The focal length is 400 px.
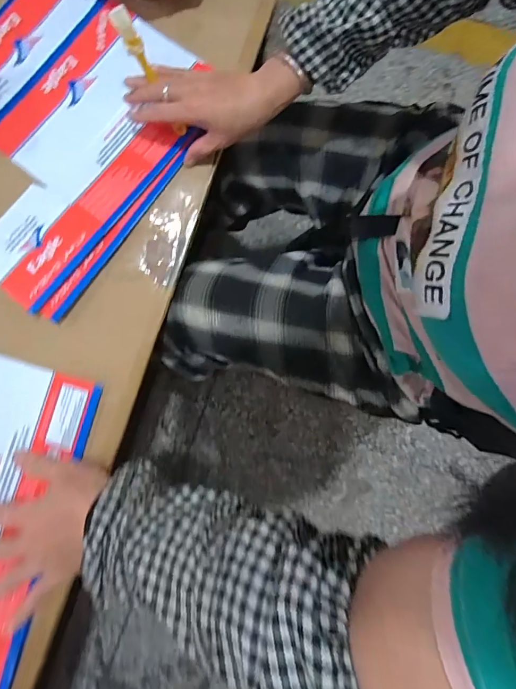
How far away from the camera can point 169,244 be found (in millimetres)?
433

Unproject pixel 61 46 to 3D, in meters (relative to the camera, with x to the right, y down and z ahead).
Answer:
(-0.239, -0.358, 0.386)

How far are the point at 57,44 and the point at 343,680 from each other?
23.76 inches

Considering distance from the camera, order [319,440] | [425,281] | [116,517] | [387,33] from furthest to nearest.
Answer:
[319,440]
[116,517]
[387,33]
[425,281]

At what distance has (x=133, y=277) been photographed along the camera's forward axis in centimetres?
43.3

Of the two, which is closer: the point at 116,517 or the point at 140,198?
the point at 116,517

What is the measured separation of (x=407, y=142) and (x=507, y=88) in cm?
26.3

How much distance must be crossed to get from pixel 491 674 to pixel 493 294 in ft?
0.495

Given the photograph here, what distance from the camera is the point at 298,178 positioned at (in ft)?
1.514

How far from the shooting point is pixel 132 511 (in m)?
0.363

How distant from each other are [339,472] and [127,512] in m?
0.963

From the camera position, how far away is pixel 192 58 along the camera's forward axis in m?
0.411

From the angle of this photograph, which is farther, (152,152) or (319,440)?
(319,440)

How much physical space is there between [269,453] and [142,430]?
346 mm

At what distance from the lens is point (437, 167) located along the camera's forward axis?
0.317m

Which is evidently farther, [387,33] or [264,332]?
[264,332]

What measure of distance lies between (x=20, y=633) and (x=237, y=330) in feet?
1.094

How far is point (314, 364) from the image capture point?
0.480 m

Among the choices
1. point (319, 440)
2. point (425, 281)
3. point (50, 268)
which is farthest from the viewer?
point (319, 440)

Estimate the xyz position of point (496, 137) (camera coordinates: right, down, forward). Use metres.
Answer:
(0.127, -0.112, 0.208)

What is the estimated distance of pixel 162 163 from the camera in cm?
41.7

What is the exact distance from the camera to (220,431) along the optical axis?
1.191 metres

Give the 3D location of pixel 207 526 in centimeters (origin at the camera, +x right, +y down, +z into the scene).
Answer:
(-4.2, 12.4, 34.6)
